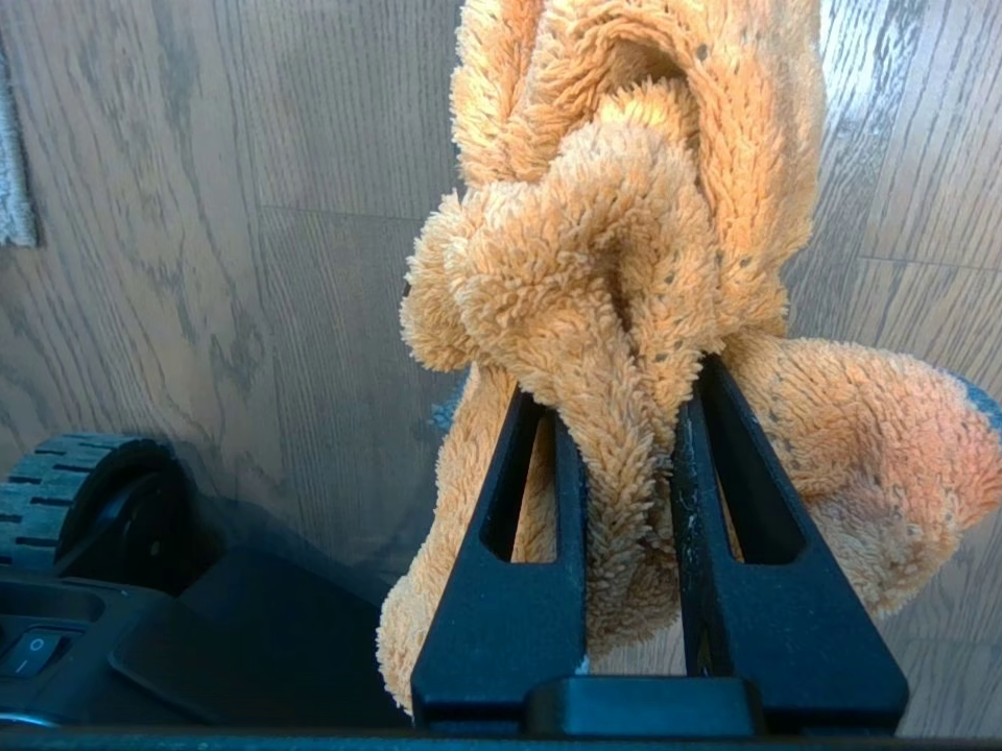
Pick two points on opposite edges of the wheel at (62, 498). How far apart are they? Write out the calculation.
Actual span ≈ 6.1 cm
Edge pixels: (26, 456), (88, 528)
Span in pixels = √((88 - 26)² + (528 - 456)²) = 95 px
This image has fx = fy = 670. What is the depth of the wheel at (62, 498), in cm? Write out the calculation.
Depth = focal length × actual span / span in pixels = 670 × 6.1 / 95 = 43.0 cm
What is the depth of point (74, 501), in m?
0.406
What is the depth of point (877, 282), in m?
0.438
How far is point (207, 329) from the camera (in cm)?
46.5
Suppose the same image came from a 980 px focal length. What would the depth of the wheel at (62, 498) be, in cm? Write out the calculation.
Depth = focal length × actual span / span in pixels = 980 × 6.1 / 95 = 62.9 cm
